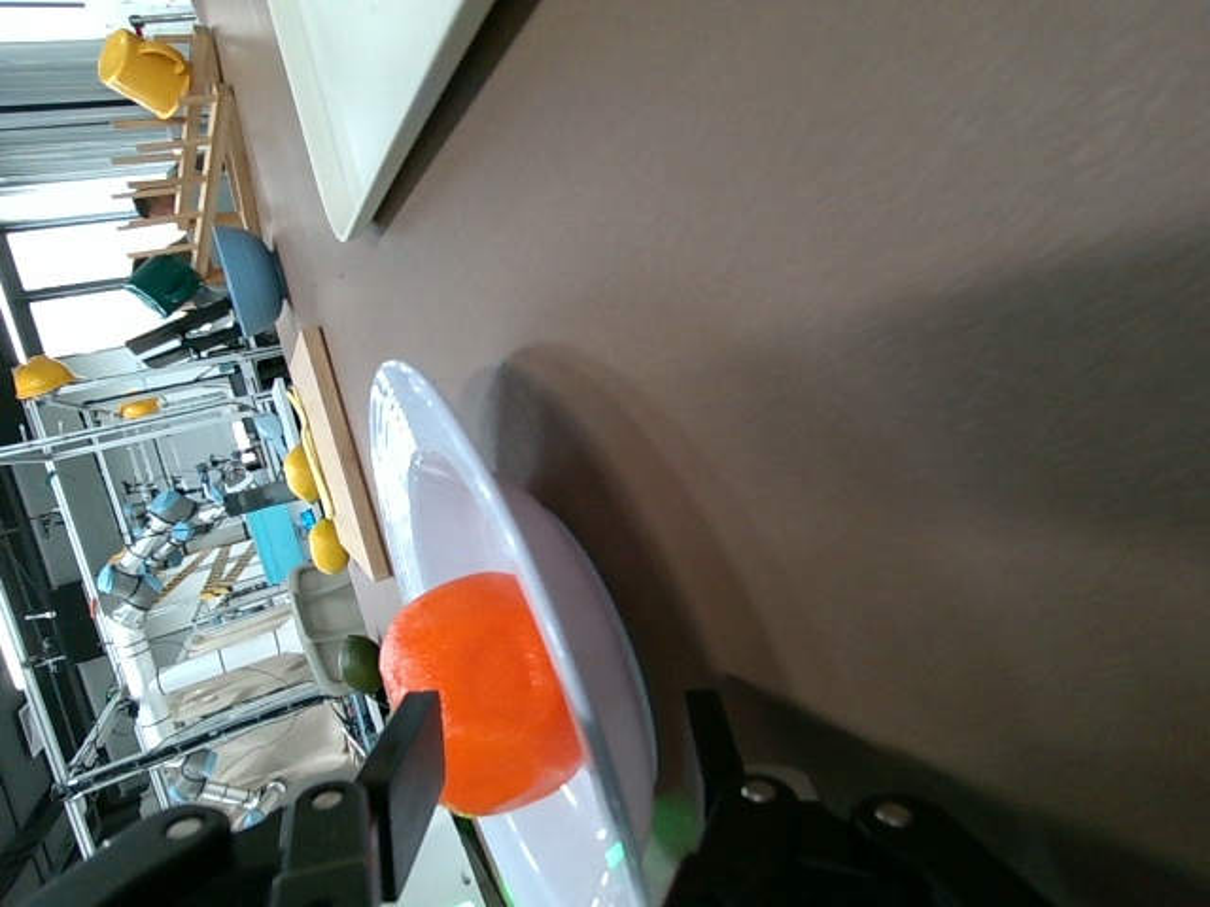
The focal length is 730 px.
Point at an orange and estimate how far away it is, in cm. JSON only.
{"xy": [467, 643], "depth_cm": 20.2}
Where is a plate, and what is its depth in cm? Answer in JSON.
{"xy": [570, 849], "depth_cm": 25.2}
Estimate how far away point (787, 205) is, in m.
0.107
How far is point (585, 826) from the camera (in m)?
0.248
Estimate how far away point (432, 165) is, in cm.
24.8
